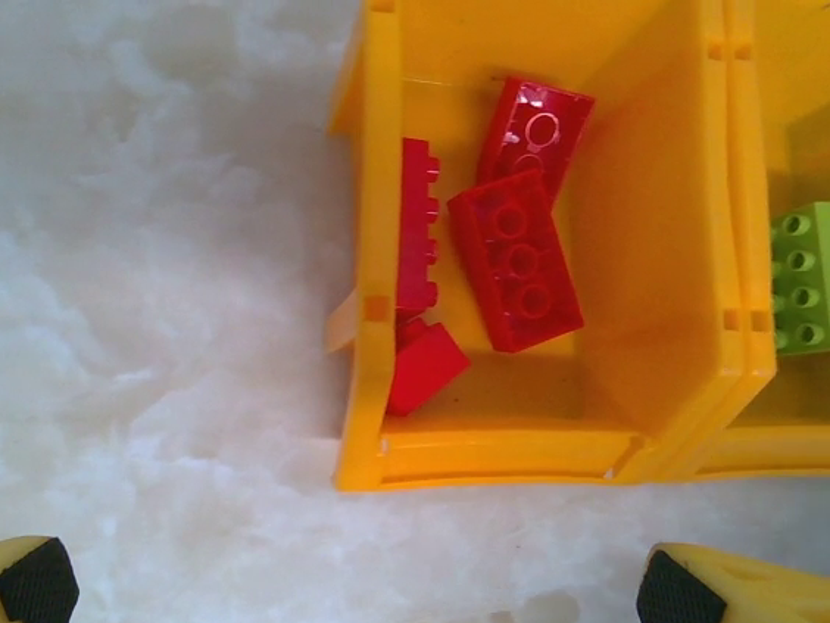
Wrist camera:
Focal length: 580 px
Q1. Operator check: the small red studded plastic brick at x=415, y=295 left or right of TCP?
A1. right

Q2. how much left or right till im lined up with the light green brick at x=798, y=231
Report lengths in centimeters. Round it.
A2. right 19 cm

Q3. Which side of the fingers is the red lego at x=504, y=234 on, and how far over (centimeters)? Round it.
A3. right 6 cm

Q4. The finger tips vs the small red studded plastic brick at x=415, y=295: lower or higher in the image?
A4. lower

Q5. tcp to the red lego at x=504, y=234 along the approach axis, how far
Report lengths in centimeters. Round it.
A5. ~15 cm

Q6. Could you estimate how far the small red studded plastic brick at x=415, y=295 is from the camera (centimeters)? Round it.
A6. ~20 cm

